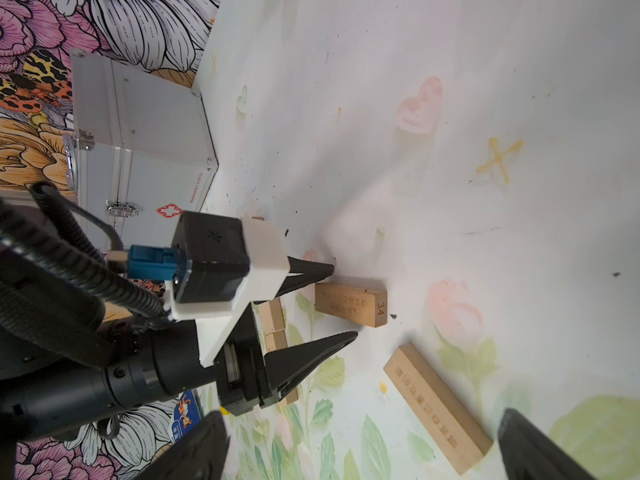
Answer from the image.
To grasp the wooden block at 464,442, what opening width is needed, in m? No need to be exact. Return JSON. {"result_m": 0.03}
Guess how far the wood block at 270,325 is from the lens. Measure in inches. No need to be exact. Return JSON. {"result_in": 13}
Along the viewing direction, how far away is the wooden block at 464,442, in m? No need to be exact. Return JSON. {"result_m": 0.17}
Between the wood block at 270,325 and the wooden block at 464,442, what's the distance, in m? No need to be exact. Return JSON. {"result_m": 0.23}
